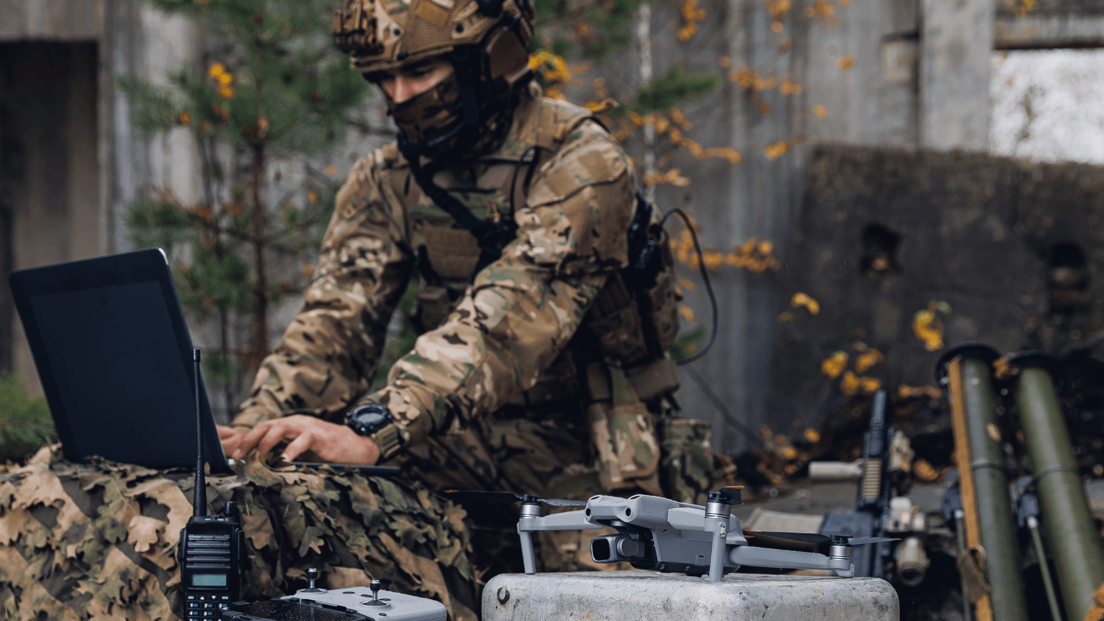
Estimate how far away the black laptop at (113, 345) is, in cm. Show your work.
Opposite edges: (153, 248), (153, 468)
Actual size ≈ 23.5 cm
Size in pixels = 468 - 248 = 220 px
Focal length ≈ 2770 px
Depth = focal length · actual size / size in pixels = 2770 · 23.5 / 220 = 295.9 cm
